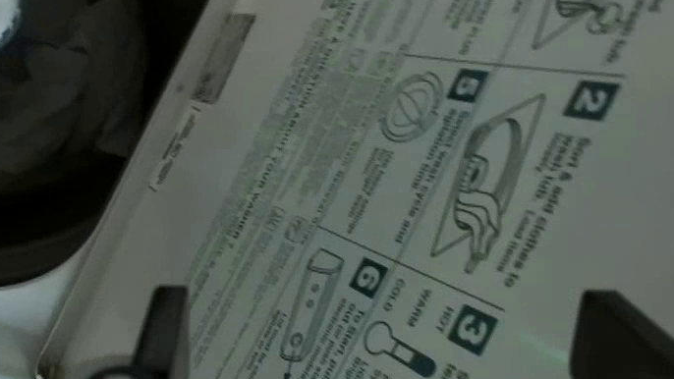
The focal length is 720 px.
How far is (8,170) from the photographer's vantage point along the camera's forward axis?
3.011 ft

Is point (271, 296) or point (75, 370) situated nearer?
point (271, 296)

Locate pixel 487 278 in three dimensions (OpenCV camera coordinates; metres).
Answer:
(0.064, 0.039, 0.320)

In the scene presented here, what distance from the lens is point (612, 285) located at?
0.28 m

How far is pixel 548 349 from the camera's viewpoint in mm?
287

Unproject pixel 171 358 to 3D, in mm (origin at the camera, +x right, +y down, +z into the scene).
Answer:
(-29, 30, 123)

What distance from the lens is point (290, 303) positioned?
0.40 m

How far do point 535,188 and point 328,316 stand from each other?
0.404 feet

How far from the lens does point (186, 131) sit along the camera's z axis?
561 millimetres

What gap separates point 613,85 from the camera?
318mm

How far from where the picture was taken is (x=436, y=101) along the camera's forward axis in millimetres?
390

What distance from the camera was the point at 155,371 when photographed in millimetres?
121

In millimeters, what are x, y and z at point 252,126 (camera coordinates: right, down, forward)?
(-59, -44, 501)

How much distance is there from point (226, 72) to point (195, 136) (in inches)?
2.18

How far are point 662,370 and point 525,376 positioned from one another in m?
0.16

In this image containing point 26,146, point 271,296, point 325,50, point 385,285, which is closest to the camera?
point 385,285

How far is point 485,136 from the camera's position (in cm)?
35.7

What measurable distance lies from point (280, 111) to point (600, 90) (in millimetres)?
221

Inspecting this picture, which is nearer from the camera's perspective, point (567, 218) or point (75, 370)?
point (567, 218)

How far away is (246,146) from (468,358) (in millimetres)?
242

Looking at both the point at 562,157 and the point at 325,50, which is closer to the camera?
the point at 562,157

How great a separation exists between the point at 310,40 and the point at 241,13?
0.11m

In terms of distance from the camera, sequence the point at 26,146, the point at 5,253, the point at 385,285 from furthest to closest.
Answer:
the point at 26,146 → the point at 5,253 → the point at 385,285
